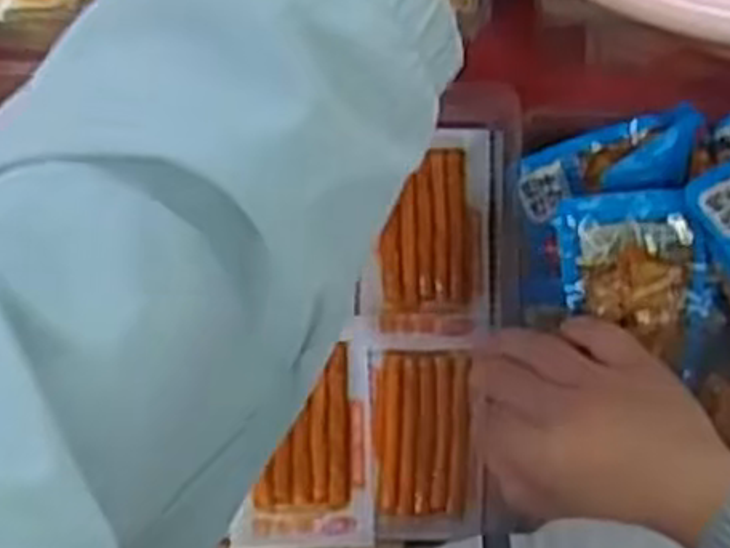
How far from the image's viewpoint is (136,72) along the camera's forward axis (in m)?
0.29

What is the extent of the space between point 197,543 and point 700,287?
0.973 ft

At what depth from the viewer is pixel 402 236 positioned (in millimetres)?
620

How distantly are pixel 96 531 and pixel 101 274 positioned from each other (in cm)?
5.7

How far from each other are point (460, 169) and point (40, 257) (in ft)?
1.26

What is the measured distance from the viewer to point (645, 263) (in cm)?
53.9

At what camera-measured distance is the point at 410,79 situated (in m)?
0.31

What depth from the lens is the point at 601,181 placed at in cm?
55.9

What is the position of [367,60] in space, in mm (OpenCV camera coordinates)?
(1, -55, 297)

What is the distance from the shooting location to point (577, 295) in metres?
0.55

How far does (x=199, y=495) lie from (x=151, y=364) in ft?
0.19

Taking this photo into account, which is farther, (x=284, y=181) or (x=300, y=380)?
(x=300, y=380)

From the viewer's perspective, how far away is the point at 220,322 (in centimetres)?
30.5

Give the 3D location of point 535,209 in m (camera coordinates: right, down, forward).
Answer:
(0.086, -0.033, 0.579)

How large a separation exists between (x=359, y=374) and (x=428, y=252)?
74 millimetres

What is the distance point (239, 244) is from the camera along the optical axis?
0.30m

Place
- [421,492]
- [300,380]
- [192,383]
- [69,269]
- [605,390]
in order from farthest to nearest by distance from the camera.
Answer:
[421,492]
[605,390]
[300,380]
[192,383]
[69,269]

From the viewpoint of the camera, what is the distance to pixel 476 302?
0.62 metres

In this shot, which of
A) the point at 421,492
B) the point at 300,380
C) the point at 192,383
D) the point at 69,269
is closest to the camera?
the point at 69,269

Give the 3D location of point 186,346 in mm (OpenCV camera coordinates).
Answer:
(-44, 18, 297)

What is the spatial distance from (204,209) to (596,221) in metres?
0.30

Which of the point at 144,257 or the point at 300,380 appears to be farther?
the point at 300,380
